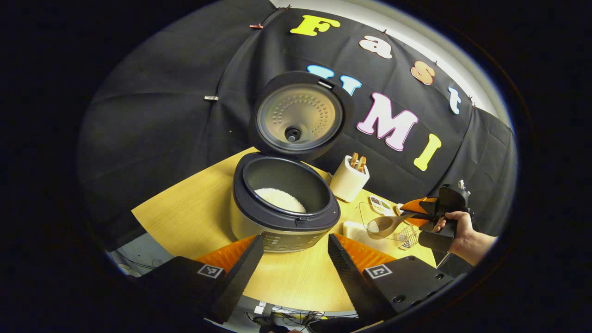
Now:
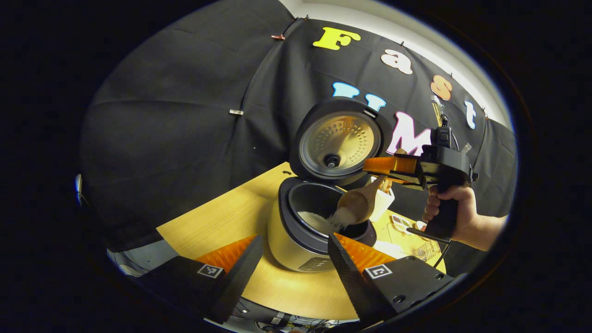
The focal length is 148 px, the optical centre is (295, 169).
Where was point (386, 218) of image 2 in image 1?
[363, 198]
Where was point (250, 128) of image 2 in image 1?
[225, 112]
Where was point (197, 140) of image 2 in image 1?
[174, 128]
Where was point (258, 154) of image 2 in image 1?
[235, 137]
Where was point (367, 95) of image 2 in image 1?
[342, 77]
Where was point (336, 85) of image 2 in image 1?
[310, 67]
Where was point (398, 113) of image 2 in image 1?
[375, 94]
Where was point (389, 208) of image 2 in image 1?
[365, 187]
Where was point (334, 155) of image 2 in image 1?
[294, 128]
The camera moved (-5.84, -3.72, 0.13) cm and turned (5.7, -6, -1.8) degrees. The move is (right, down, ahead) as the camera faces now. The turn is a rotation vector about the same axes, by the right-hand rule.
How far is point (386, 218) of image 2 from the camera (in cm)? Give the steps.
Match in image 1: (363, 198)
Lens distortion: too large to triangulate
Estimated depth: about 64.2 cm
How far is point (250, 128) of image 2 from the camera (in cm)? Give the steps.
Match in image 1: (225, 112)
Lens distortion: too large to triangulate
Estimated depth: about 85.6 cm
